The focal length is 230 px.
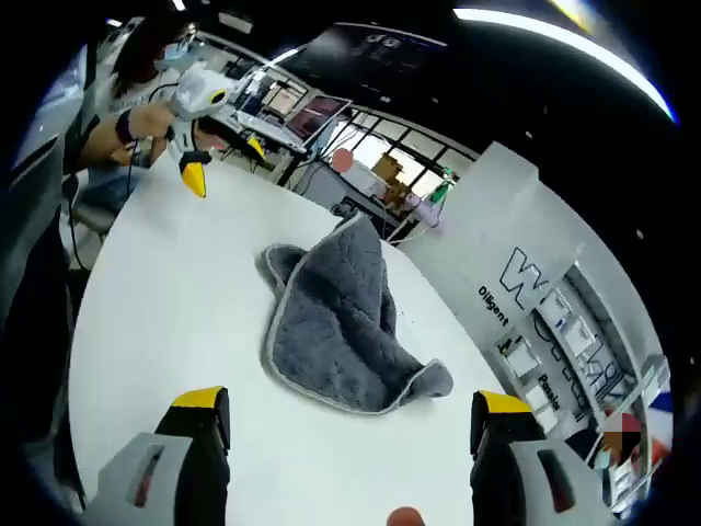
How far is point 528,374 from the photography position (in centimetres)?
186.1

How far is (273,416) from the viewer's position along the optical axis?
174 mm

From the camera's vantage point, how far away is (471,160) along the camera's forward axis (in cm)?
312.8

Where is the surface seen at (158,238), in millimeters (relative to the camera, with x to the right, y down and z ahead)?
(-237, -54, 206)

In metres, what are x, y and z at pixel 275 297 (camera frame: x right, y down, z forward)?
(-0.102, 0.020, 0.298)

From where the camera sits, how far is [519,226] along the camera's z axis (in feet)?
7.028

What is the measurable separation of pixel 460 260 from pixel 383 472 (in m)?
2.742

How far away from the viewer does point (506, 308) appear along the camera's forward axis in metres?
2.193

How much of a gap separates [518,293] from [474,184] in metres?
1.428

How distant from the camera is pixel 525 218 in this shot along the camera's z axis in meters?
2.095

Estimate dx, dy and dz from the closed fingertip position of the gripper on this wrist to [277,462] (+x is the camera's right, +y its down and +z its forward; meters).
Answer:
(-0.072, 0.093, 0.013)

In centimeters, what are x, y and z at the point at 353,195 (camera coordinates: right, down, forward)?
(1.2, -88.8, 225.0)

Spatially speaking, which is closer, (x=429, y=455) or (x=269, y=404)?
(x=269, y=404)

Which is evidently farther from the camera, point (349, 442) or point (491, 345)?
point (491, 345)

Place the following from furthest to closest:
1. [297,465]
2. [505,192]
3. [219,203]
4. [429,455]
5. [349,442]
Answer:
1. [505,192]
2. [219,203]
3. [429,455]
4. [349,442]
5. [297,465]

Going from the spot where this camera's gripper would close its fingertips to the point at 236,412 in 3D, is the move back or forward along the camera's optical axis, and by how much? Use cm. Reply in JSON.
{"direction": "forward", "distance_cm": 2.5}

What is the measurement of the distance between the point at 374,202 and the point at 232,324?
2.462 m

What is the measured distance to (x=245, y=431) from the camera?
0.478 feet

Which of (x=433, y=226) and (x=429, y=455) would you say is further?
(x=433, y=226)

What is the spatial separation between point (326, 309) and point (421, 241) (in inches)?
108.41

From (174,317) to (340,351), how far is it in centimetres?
19.9

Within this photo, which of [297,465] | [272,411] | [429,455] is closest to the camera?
[297,465]

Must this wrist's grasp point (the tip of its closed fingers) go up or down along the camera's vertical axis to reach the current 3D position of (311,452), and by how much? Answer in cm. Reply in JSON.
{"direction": "down", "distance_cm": 10.0}

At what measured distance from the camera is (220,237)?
0.300 meters

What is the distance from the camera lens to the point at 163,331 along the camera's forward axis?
5.94 inches

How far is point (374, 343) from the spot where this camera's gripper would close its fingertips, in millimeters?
179

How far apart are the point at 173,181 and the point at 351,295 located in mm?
379
